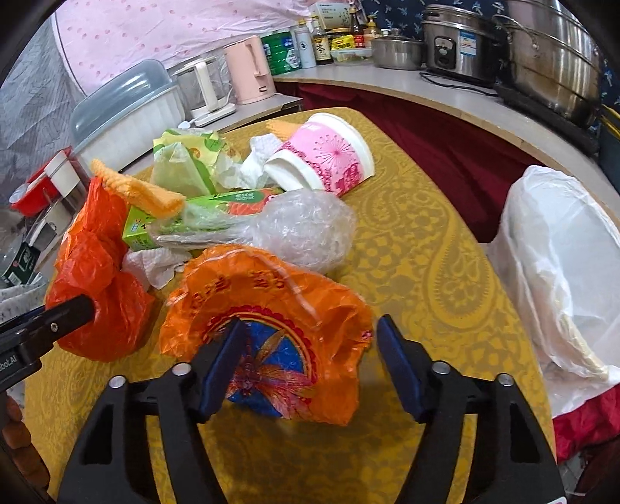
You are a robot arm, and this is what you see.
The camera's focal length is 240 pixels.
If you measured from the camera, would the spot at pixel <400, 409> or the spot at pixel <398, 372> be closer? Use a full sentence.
The nearer to the camera, of the spot at pixel <400, 409> and the spot at pixel <398, 372>, is the spot at pixel <398, 372>.

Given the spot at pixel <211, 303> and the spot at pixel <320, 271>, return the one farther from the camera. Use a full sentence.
For the spot at pixel <211, 303> versus the spot at pixel <320, 271>, the deeper object is the spot at pixel <320, 271>.

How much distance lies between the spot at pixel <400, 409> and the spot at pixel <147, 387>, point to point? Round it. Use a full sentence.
The spot at pixel <400, 409> and the spot at pixel <147, 387> sit about 5 inches from each other.

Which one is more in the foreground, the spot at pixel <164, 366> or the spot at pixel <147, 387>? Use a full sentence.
The nearer to the camera, of the spot at pixel <164, 366> and the spot at pixel <147, 387>, is the spot at pixel <147, 387>.

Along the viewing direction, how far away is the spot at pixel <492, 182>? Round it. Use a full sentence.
Measured from the camera, the spot at pixel <492, 182> is 15 inches away.

